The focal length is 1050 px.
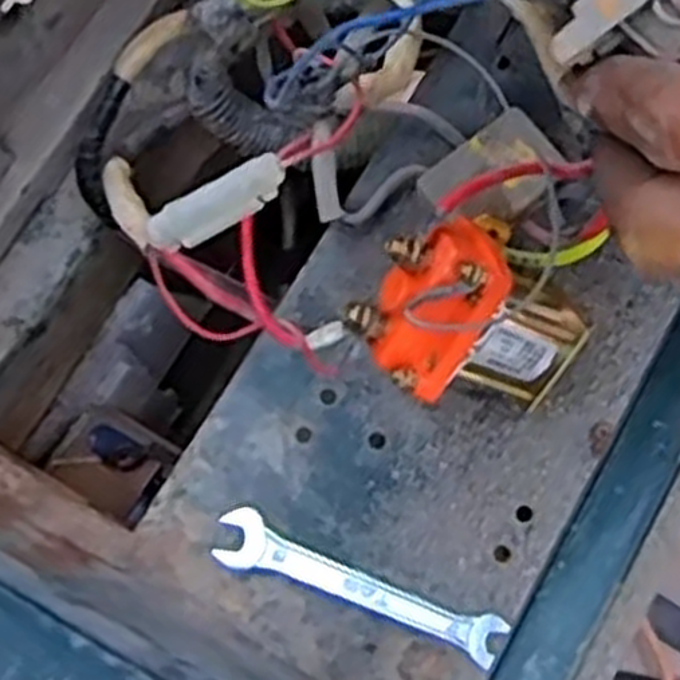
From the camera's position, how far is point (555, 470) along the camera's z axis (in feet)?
1.366

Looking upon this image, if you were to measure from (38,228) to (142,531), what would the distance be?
0.146 metres

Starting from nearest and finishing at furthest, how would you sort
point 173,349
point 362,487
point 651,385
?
1. point 651,385
2. point 362,487
3. point 173,349

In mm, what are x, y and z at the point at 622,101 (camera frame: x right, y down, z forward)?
(57, -48, 204)

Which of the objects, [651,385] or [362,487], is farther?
[362,487]

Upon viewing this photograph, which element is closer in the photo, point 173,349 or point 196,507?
point 196,507

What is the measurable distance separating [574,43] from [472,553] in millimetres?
247

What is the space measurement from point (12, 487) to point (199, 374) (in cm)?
31.5

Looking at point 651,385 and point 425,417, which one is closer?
point 651,385

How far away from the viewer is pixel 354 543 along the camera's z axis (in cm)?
42.2

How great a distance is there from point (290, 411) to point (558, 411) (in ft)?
0.358

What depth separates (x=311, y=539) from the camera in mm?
425

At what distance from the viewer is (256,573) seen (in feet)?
1.388

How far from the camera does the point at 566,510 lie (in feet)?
1.350

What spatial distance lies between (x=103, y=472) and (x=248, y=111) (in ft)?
0.708

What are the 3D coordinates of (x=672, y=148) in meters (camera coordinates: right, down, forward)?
(0.065, -0.038, 0.198)

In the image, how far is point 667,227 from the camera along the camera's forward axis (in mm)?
205

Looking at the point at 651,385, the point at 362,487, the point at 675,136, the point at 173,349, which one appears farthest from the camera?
the point at 173,349

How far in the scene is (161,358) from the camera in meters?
0.711

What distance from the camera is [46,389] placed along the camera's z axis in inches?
20.57

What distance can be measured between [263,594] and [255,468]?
48 mm

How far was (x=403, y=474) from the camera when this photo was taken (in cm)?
42.6

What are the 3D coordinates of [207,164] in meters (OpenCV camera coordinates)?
(-0.067, -0.091, 0.547)
